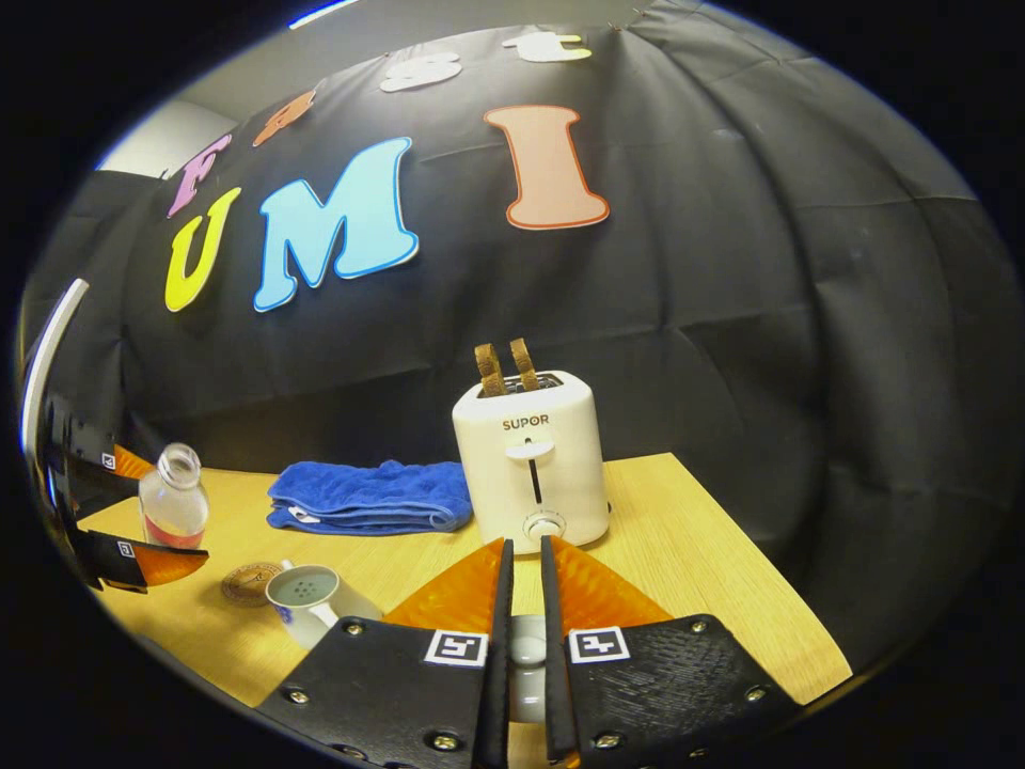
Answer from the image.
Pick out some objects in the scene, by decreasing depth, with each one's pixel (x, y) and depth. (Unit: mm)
1. blue letter M: [364, 201], 436 mm
2. blue towel: [392, 497], 379 mm
3. white toaster: [532, 460], 262 mm
4. white mug: [310, 600], 164 mm

